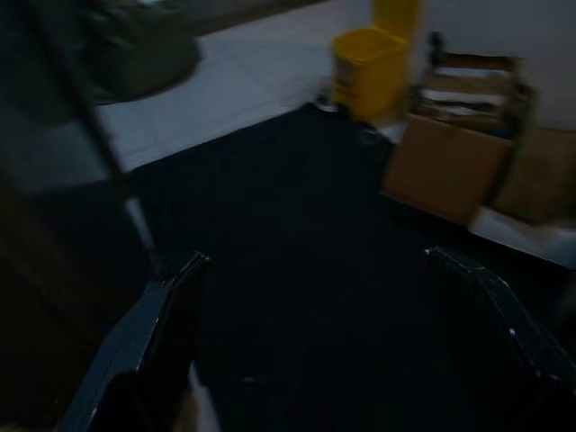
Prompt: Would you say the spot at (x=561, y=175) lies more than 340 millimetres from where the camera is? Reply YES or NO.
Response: YES

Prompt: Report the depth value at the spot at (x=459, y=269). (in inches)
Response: 3.6 inches

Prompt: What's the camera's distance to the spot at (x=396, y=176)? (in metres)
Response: 1.005 metres

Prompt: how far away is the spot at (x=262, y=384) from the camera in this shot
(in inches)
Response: 31.7 inches

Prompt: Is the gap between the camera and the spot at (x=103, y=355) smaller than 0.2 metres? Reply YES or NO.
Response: YES

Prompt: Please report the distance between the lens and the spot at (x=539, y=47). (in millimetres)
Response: 912 millimetres

